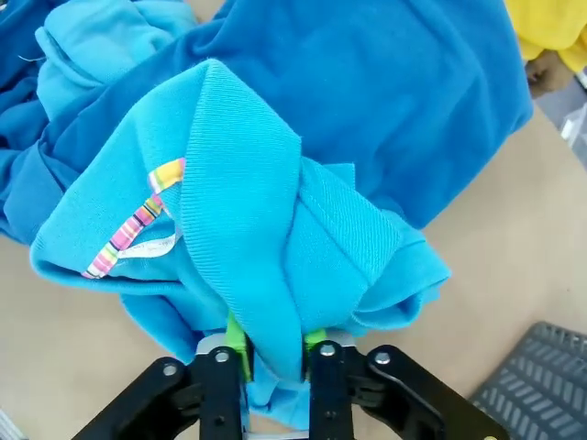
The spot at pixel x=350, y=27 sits 135 mm from the camera.
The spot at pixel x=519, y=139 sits 218 mm from the camera.
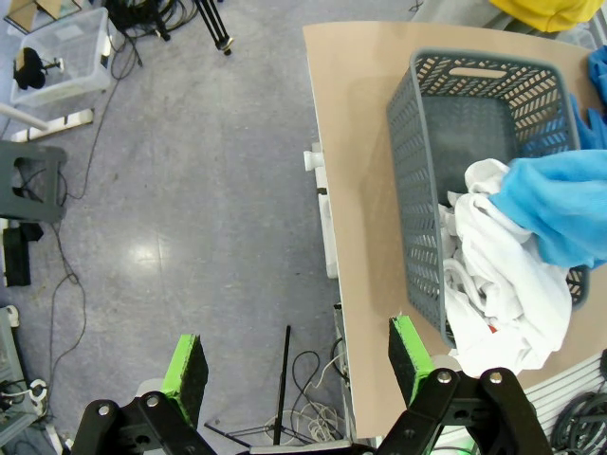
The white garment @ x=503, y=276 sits 289 mm from the camera.
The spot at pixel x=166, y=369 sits 1302 mm from the camera.
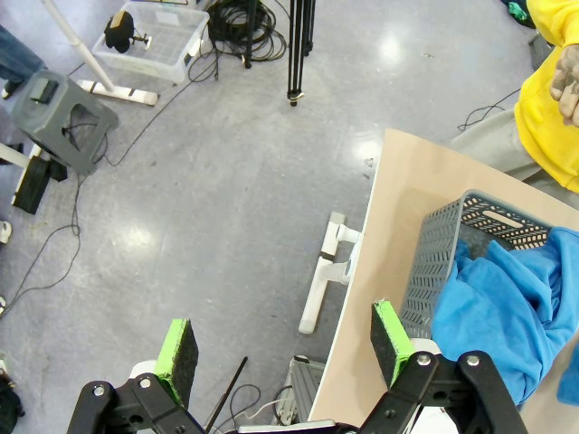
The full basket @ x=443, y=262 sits 380 mm from the camera.
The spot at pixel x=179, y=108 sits 1422 mm from the camera.
